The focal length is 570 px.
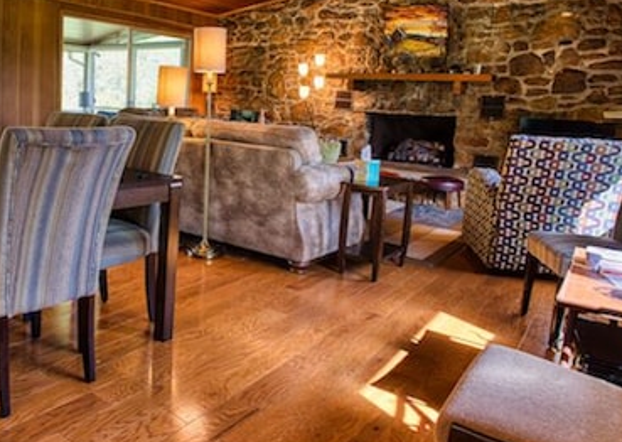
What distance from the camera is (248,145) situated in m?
3.76

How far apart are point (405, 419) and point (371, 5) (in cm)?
635

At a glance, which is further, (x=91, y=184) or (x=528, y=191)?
(x=528, y=191)

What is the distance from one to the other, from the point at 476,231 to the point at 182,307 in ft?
7.80

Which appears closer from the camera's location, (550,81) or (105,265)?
(105,265)

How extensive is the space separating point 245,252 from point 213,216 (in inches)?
13.8

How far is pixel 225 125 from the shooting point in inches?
156

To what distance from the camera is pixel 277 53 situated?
8239mm

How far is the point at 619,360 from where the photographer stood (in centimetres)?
209

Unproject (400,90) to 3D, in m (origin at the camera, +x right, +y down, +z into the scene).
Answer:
(1.11, -1.68, 7.38)

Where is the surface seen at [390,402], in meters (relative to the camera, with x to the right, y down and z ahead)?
(0.29, 0.70, 2.35)

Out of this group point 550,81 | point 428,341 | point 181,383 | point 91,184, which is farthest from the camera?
point 550,81

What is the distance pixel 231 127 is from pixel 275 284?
3.78 feet

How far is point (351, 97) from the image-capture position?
7.73 meters

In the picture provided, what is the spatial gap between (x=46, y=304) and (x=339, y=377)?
48.4 inches

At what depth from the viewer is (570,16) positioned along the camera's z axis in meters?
6.46

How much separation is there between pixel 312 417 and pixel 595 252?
50.0 inches

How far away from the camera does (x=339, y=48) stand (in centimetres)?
776

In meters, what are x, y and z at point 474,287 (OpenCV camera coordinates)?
(1.01, 0.41, 3.84)

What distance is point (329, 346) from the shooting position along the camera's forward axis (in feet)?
9.06

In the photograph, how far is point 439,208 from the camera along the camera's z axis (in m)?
6.36

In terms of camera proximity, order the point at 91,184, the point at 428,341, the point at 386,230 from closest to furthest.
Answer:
the point at 91,184
the point at 428,341
the point at 386,230

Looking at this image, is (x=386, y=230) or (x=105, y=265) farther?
(x=386, y=230)
